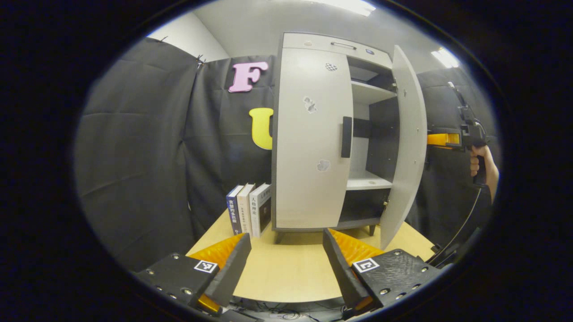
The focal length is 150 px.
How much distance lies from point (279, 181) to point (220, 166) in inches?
21.98

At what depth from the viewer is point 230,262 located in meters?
0.082

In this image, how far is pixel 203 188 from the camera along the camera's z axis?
781mm

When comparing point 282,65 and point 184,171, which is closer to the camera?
point 282,65

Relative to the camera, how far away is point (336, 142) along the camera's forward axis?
0.378m

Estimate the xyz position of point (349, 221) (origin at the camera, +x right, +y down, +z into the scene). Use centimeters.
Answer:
(23.2, 23.9, 44.3)

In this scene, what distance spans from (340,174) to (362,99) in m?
0.381

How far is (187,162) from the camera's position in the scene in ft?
2.390

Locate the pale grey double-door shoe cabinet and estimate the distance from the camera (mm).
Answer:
(308, 133), 377 mm

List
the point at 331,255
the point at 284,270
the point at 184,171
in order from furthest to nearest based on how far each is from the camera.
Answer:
1. the point at 184,171
2. the point at 284,270
3. the point at 331,255

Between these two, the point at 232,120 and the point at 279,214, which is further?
the point at 232,120

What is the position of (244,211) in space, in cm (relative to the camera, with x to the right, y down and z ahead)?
(-14.6, 19.4, 46.1)

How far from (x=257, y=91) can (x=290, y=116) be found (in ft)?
1.798

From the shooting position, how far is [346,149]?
0.366 meters

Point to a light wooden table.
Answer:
[286, 273]

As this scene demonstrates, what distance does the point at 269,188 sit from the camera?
58.7 centimetres

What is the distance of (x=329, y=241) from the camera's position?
0.117 metres

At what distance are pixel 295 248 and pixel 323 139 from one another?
1.455 feet

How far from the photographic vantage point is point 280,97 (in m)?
0.361
